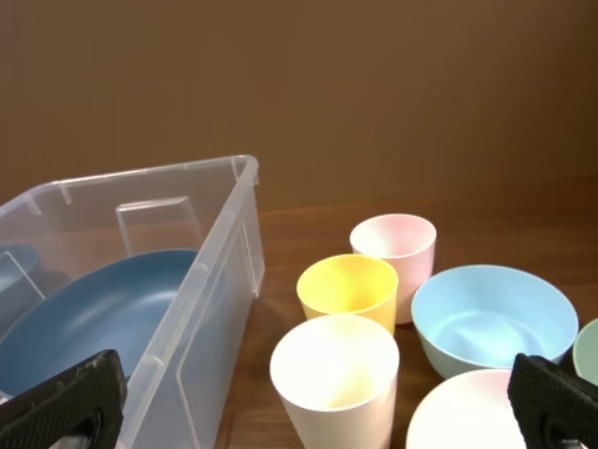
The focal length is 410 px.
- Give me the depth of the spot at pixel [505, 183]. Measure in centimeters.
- Around 58.4 cm.
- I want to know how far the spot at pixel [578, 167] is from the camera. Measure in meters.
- Around 0.559 m.
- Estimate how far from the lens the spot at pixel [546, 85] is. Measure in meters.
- Around 0.513 m.
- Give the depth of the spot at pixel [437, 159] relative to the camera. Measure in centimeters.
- Around 57.8 cm.
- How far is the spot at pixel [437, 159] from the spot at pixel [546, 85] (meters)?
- Around 0.168 m.
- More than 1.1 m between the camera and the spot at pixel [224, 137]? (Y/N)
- N.
